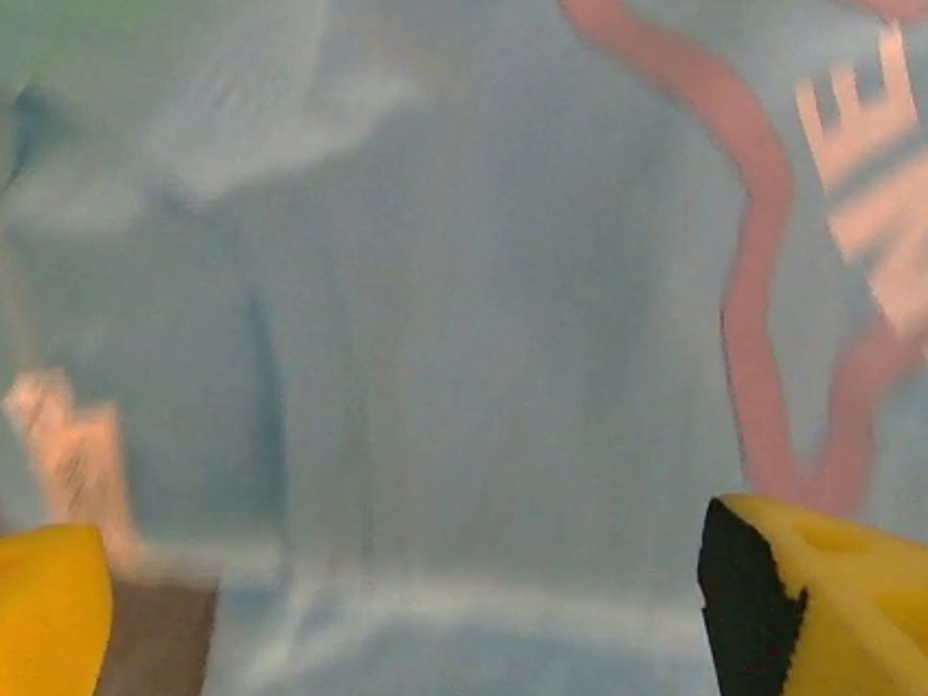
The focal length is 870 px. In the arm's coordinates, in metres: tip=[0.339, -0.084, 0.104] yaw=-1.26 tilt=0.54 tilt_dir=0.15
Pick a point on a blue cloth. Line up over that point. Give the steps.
Blue cloth: at (424, 354)
Spot straight below the gripper: (364, 422)
Error right in the image ≈ 0.013 m
Error up in the image ≈ 0.015 m
Image right, in the arm's axes = (cos(yaw), sin(yaw)) = (cos(-1.26), sin(-1.26)) = (0.306, -0.952)
Image up, in the arm's axes = (-sin(yaw), cos(yaw)) = (0.952, 0.306)
Move = error right × image right + error up × image up = 0.013 × (0.306, -0.952) + 0.015 × (0.952, 0.306) = (0.018, -0.008) m
Target = tip + move = (0.339, -0.084) + (0.018, -0.008) = (0.357, -0.092) m
Distance to move = √(0.018² + (-0.008)²) = 0.01970 m
Lined up already (within 0.02 m)? 0.01970 < 0.02, so yes
